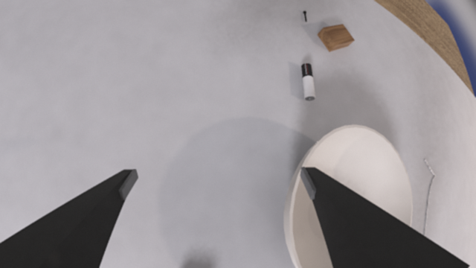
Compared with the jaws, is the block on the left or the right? right
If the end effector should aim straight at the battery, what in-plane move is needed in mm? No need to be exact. right by 104 millimeters / up by 19 millimeters
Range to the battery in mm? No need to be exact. 275 millimeters
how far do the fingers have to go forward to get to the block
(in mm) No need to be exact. 240 millimeters
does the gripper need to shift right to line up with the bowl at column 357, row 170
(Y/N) Y
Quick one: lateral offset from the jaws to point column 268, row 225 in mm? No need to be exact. right by 45 millimeters
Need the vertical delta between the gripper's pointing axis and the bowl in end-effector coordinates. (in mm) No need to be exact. down by 79 millimeters
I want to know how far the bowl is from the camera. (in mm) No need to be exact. 260 millimeters
